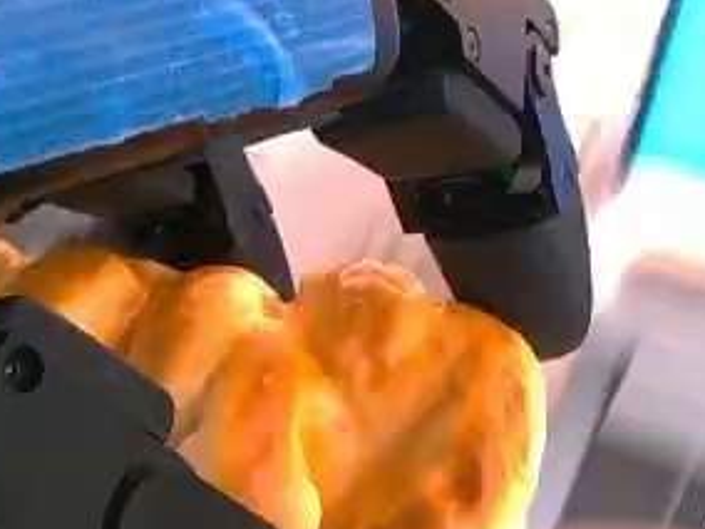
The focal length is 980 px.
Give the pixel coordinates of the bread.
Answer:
[356, 413]

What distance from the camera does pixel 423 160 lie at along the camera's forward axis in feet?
0.47

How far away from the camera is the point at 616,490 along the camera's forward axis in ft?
4.08

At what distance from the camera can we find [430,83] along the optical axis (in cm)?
12.8

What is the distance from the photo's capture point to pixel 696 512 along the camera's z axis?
1199 millimetres

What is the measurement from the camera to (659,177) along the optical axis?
118.9 cm
